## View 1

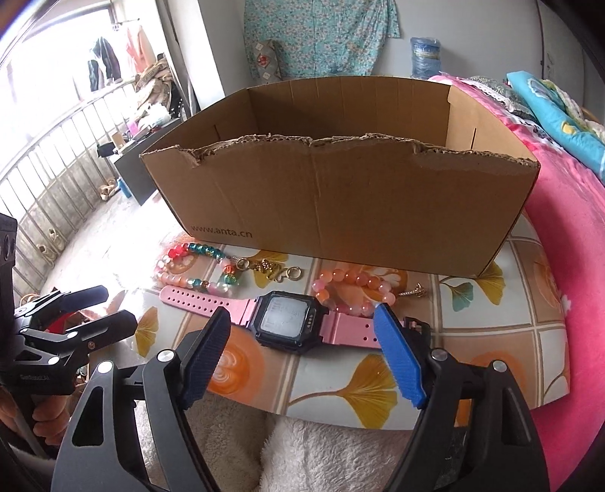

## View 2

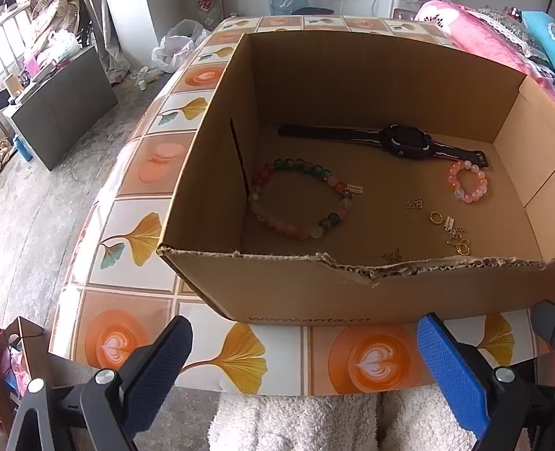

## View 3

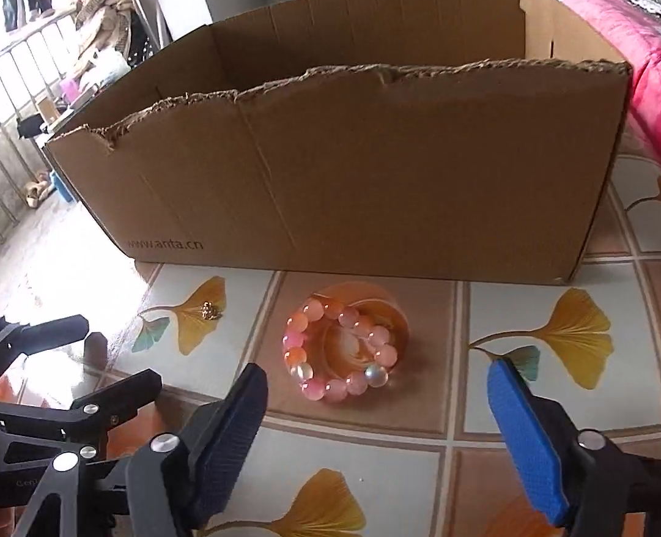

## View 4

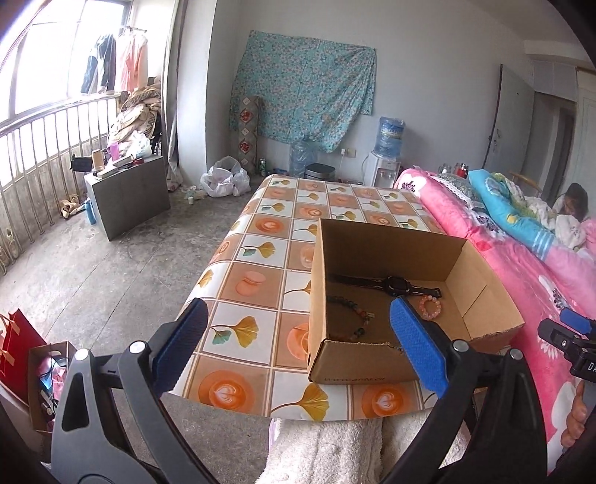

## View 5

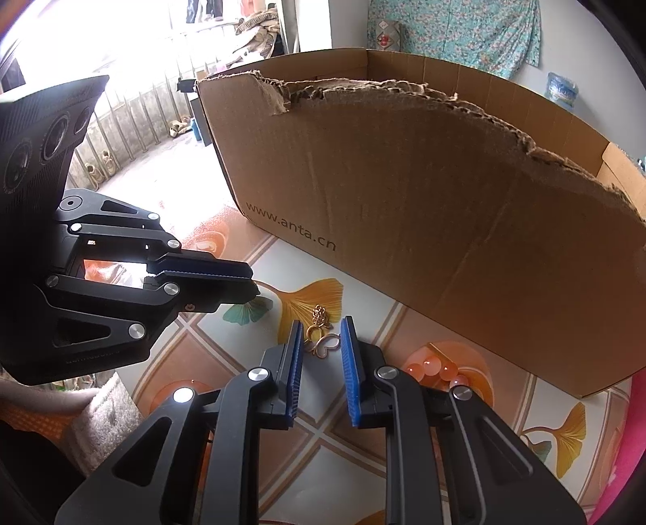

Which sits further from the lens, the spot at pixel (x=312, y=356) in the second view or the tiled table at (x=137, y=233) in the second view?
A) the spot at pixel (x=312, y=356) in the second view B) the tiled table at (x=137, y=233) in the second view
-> B) the tiled table at (x=137, y=233) in the second view
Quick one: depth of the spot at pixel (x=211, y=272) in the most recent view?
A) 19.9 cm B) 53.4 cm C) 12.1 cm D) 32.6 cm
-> C) 12.1 cm
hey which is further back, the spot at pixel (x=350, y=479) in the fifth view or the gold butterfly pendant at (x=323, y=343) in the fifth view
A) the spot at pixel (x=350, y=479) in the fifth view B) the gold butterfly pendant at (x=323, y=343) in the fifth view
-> B) the gold butterfly pendant at (x=323, y=343) in the fifth view
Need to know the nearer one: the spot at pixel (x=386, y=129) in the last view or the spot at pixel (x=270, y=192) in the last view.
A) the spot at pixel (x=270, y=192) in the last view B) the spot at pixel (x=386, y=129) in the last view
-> B) the spot at pixel (x=386, y=129) in the last view
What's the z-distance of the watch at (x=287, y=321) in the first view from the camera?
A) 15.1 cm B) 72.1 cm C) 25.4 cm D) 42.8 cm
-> A) 15.1 cm
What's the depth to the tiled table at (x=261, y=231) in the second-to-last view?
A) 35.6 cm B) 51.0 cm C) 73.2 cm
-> B) 51.0 cm
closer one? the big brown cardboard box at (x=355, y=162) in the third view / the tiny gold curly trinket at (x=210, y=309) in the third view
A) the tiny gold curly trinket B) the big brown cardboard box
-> B) the big brown cardboard box
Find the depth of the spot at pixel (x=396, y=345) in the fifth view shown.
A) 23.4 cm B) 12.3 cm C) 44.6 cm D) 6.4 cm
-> B) 12.3 cm
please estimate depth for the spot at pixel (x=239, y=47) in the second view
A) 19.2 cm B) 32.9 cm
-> A) 19.2 cm
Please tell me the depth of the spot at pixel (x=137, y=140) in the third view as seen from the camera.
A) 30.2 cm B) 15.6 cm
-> B) 15.6 cm
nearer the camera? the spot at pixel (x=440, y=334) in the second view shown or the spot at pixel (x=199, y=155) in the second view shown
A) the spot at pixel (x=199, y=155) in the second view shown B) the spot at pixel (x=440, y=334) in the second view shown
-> B) the spot at pixel (x=440, y=334) in the second view shown
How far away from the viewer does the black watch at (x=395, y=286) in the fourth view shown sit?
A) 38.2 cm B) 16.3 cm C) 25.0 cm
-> A) 38.2 cm
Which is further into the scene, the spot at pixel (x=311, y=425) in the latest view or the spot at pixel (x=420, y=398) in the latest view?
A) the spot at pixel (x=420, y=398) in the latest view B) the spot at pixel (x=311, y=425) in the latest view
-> B) the spot at pixel (x=311, y=425) in the latest view
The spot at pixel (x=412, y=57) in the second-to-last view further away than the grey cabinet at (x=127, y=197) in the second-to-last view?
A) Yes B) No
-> A) Yes
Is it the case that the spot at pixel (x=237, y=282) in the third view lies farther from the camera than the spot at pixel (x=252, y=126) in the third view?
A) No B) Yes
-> B) Yes
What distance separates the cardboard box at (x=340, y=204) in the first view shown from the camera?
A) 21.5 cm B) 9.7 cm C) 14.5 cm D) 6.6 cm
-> C) 14.5 cm
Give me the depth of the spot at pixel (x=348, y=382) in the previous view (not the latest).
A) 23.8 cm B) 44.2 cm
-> A) 23.8 cm
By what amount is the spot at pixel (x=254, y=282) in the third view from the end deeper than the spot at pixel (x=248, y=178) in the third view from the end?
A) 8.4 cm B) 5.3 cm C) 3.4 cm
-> B) 5.3 cm
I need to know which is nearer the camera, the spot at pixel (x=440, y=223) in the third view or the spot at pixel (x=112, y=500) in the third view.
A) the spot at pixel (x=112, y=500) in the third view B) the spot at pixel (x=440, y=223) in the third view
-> A) the spot at pixel (x=112, y=500) in the third view
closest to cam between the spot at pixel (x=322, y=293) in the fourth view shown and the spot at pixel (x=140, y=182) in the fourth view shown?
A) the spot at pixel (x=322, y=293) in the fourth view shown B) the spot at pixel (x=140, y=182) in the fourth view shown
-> A) the spot at pixel (x=322, y=293) in the fourth view shown
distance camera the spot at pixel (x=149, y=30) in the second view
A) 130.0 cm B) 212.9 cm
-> A) 130.0 cm
